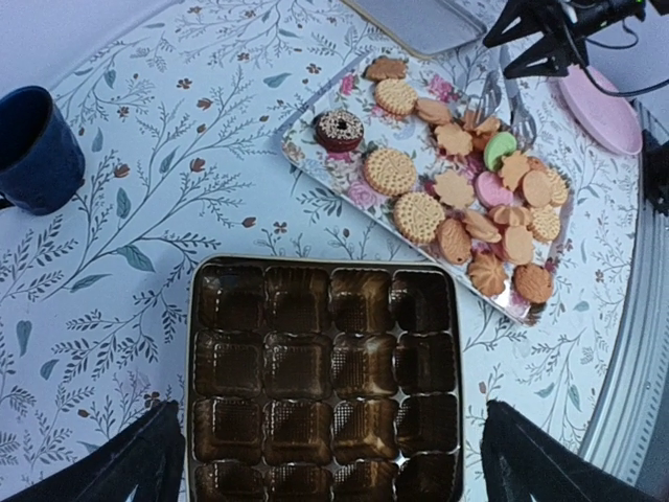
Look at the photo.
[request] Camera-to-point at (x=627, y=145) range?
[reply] It's roughly 43.8 cm from the lens.
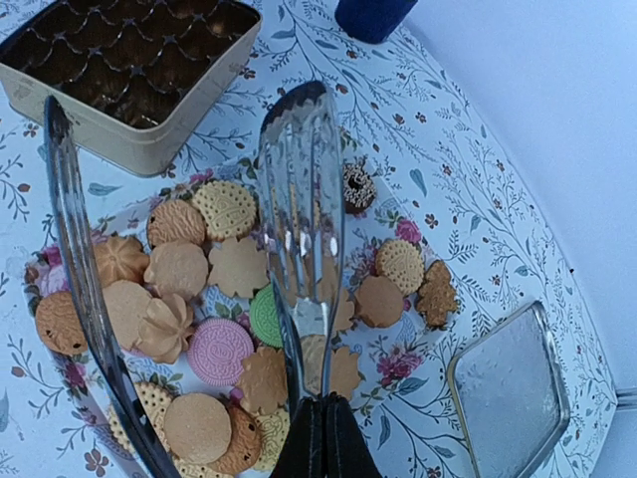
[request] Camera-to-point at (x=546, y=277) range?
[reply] It's roughly 39.2 cm from the lens.
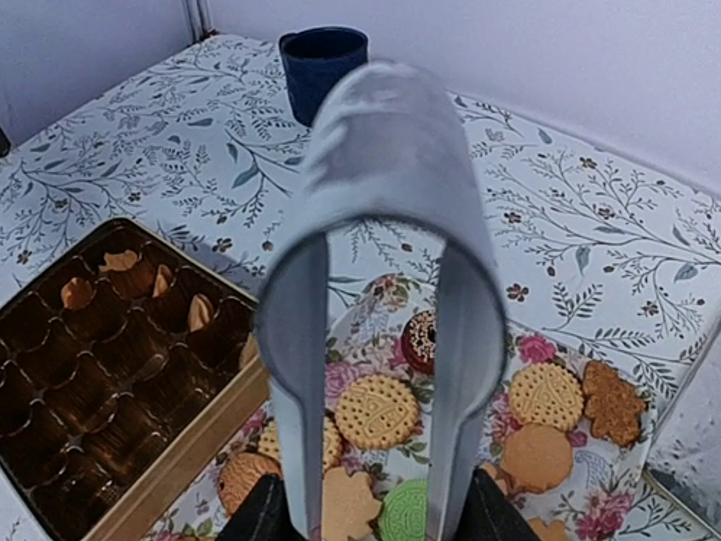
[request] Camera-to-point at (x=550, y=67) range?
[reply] It's roughly 47.2 cm from the lens.
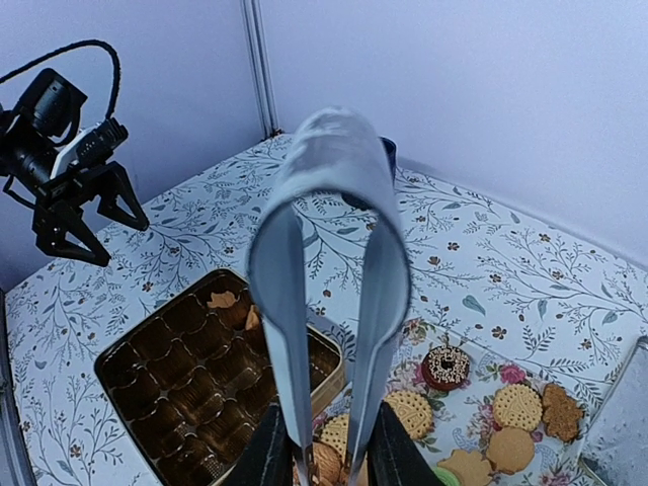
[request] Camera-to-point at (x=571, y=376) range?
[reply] It's roughly 26.6 cm from the lens.
